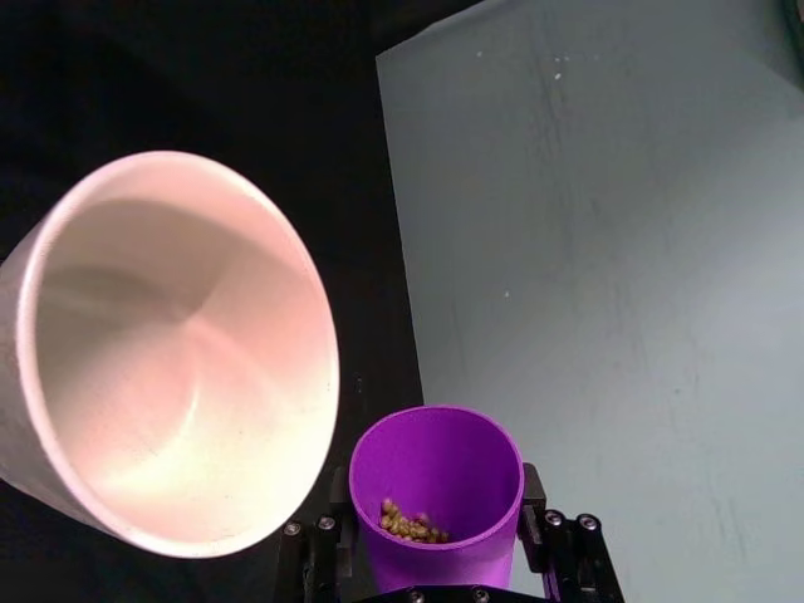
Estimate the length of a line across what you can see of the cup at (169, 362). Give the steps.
Real size ≈ 12.0 cm
Edge pixels: (169, 152), (169, 554)
Apparent size = 554 − 152 = 402 px
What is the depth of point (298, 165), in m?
0.372
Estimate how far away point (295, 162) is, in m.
0.369
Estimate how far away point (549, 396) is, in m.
0.724
